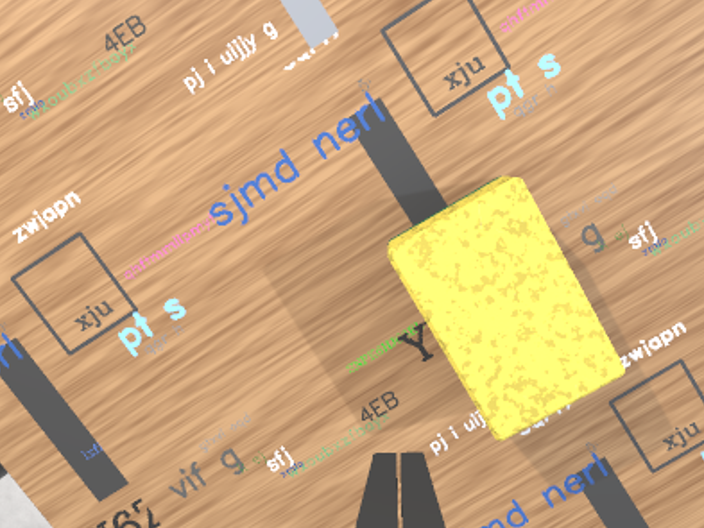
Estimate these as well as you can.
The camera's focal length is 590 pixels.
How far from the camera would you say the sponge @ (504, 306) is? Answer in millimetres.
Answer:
approximately 229 mm
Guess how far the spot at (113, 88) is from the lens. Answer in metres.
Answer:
approximately 0.264 m
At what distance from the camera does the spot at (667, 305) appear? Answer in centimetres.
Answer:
approximately 26.2 cm
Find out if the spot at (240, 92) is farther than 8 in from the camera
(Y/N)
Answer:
Y
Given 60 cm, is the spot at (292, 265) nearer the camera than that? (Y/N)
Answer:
Y
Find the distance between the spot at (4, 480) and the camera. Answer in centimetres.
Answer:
approximately 127.3 cm
